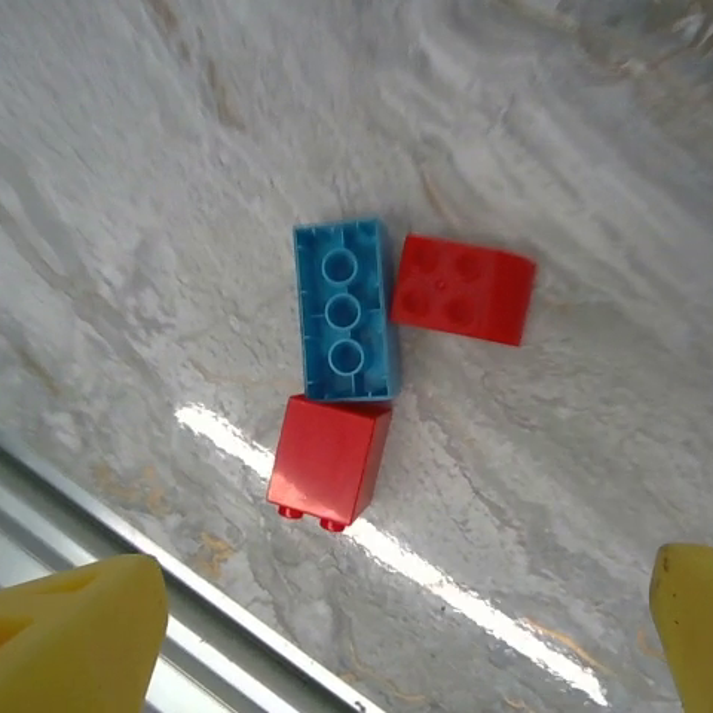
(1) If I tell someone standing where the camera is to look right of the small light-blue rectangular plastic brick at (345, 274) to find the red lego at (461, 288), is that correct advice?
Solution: yes
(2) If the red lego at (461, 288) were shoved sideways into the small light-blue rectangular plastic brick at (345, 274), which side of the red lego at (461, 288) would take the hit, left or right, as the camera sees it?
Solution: left
